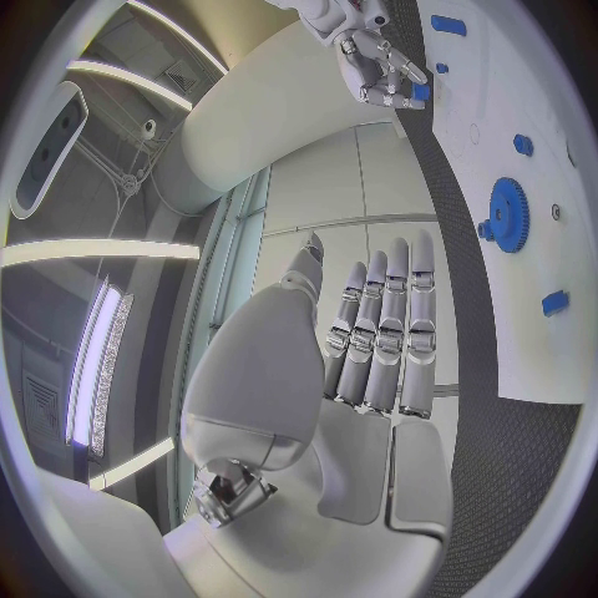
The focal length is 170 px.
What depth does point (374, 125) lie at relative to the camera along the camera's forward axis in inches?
44.74

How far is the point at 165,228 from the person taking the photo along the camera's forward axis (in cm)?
146.7

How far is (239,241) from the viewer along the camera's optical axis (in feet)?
6.875

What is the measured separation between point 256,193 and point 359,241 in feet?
5.685

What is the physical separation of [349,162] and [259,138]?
762 millimetres

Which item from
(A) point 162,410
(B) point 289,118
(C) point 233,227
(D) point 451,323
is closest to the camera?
(D) point 451,323

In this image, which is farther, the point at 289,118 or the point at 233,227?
the point at 233,227

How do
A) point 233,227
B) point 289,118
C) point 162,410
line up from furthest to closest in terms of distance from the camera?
point 233,227 > point 162,410 > point 289,118

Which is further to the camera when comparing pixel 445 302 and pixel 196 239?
pixel 196 239

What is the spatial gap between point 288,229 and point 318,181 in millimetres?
422

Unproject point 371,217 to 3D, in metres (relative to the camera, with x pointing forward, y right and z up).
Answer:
(1.022, 0.464, 0.459)

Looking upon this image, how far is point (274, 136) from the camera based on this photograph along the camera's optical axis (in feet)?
3.745

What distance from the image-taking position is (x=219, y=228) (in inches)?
77.61

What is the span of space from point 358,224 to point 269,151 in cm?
95.6

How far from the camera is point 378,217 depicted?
3.287 ft

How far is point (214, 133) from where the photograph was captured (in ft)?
3.310

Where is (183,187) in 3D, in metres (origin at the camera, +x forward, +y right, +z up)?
(1.337, -1.218, 0.951)

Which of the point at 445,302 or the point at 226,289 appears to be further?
the point at 226,289

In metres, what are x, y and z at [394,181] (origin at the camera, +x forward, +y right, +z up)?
(0.988, 0.657, 0.698)

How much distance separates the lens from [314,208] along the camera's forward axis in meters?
1.237

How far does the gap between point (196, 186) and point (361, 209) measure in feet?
5.222

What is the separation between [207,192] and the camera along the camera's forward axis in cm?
148.9

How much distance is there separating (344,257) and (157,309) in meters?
1.974
